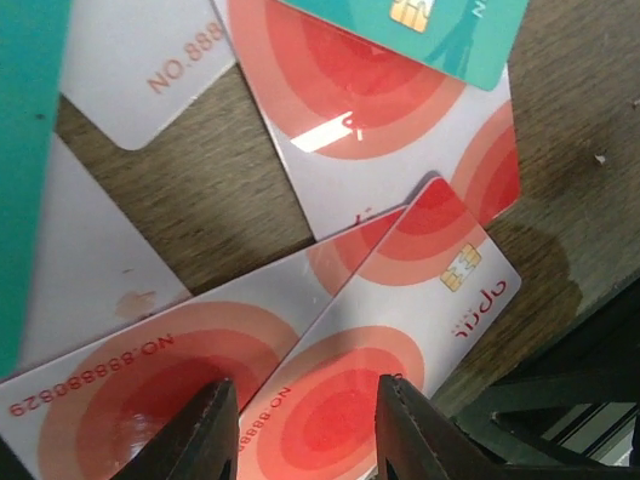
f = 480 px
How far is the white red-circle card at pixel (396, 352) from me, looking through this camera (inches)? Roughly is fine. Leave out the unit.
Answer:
5
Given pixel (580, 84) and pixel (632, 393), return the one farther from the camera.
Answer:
pixel (632, 393)
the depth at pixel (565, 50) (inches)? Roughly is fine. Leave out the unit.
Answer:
4
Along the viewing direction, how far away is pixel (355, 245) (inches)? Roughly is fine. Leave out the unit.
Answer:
4
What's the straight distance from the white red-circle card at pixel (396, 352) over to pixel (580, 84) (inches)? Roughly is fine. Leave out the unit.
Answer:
3
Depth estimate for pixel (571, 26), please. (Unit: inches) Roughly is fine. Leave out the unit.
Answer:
4
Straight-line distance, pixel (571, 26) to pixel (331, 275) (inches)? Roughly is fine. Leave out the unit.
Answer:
3
